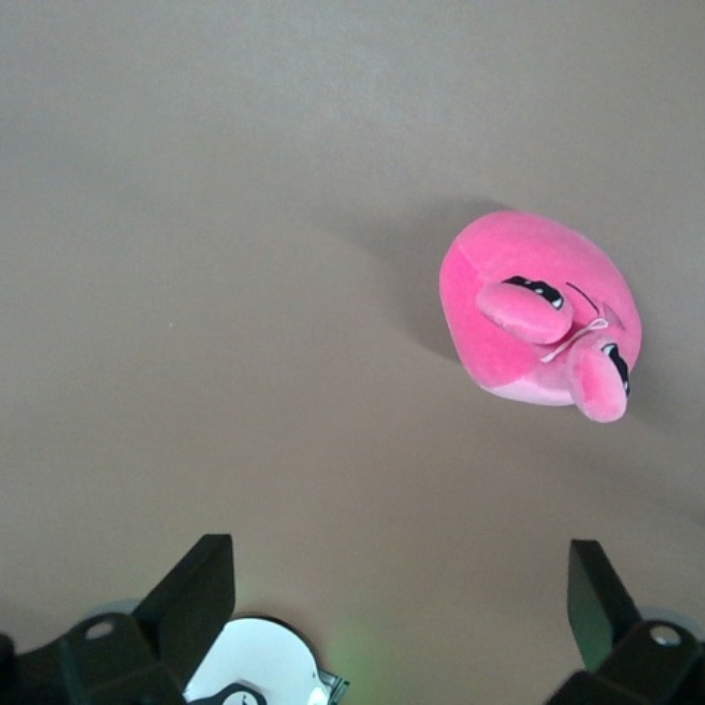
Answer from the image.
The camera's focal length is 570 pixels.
1. I'd like the distance from the camera to the pink toy at pixel (539, 309). In centimeters, please. Round it.
34
2. L/R offset to the pink toy at pixel (539, 309) from the tips, in centimeters? Round it. Positive means right.
7
3. on the wrist cam picture how far up or down is the pink toy at pixel (539, 309) from where the fingers aim
In centimeters, please. Round it. Positive means down.
-8
